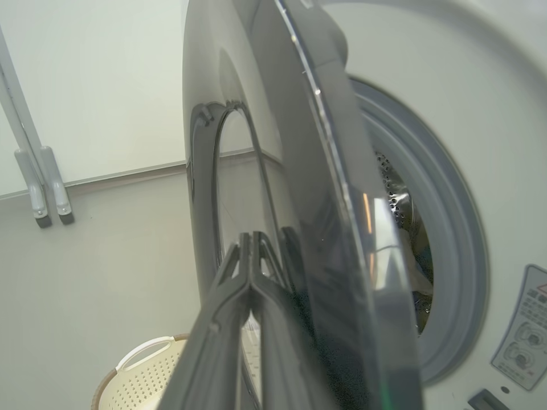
Looking at this photo, would you say the surface at <37, 198> is nearer to the camera than the surface at <35, 344>? Return a boolean.
Answer:
False
Looking at this photo, would you say the surface at <184, 200> is nearer to the camera than the surface at <162, 305>? Return a boolean.
Answer:
False
So how far is the surface at <37, 198> from the surface at <35, 344>? A rough figure will do. Spell it out.
Answer:
Fifty-seven centimetres
Find the depth of the surface at <3, 77>. A rough figure will do. Spell it out.
Answer:
Eighty-one centimetres
How far is the surface at <73, 70> from me, looking through this camera? A rough figure will do. Spell it out.
Answer:
Ninety-one centimetres
What's the straight distance from the surface at <162, 305> over to the surface at <73, 70>? A rough figure will do. Spell it out.
Answer:
Eighty-five centimetres
What's the straight distance from the surface at <3, 77> over to the surface at <184, 200>? A rough figure will do. Spell it out.
Answer:
Seventy-three centimetres
